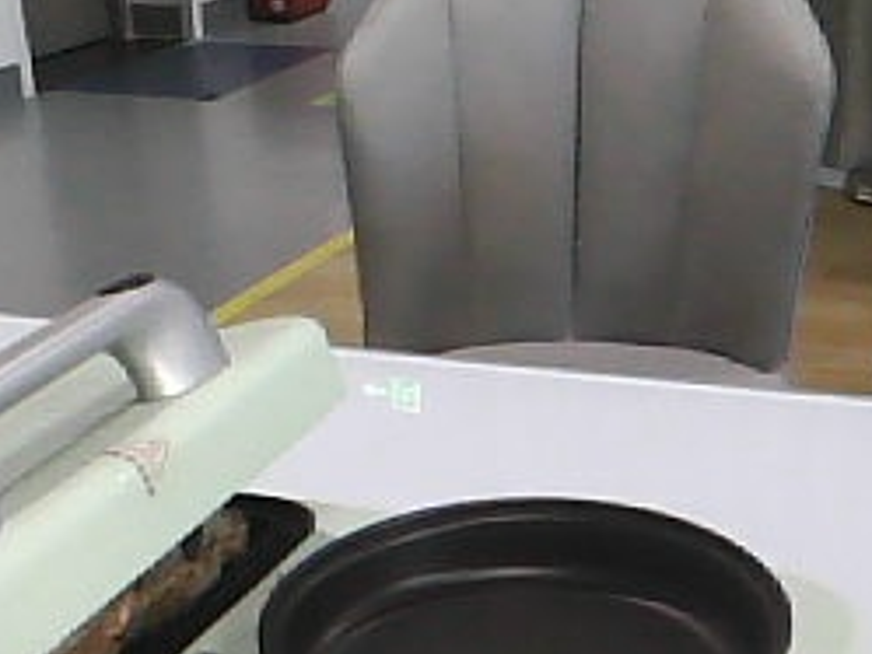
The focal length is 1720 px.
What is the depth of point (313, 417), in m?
0.589
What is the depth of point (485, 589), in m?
0.590
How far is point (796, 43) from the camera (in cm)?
162.1
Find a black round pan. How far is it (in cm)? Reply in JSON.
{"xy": [562, 648], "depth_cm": 55.4}
